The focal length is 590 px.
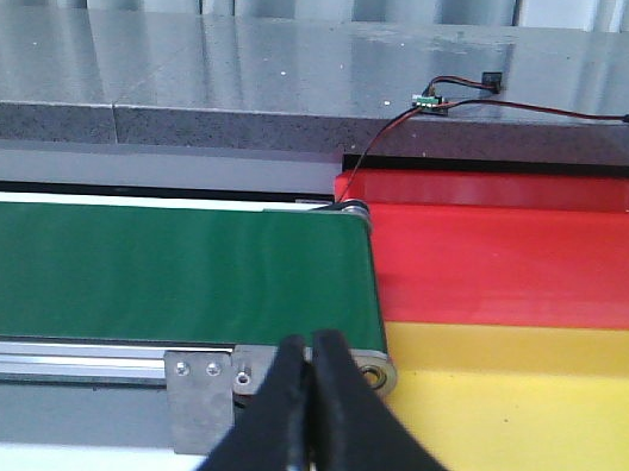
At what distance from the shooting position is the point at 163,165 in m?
0.598

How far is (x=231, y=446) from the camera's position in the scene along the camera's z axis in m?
0.076

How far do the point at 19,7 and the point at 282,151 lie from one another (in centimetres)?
76.5

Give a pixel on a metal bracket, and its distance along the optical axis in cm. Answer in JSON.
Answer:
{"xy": [200, 394], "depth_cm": 30.0}

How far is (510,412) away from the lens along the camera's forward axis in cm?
35.1

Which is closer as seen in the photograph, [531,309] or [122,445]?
[122,445]

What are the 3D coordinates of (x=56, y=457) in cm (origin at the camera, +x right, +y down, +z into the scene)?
(-13.6, 11.7, 31.4)

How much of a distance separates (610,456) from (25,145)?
1.861ft

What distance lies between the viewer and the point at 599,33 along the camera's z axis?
1062 millimetres

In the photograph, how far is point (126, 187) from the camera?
0.611m

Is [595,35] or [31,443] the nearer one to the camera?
[31,443]

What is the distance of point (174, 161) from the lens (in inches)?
23.43

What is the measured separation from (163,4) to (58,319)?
2.967ft

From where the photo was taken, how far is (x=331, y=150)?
0.568 meters

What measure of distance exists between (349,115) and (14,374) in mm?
366

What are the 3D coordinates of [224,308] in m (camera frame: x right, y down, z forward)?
(-0.049, 0.040, 0.319)

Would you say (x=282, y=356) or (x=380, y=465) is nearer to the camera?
(x=380, y=465)

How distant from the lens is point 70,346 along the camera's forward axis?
0.951 feet
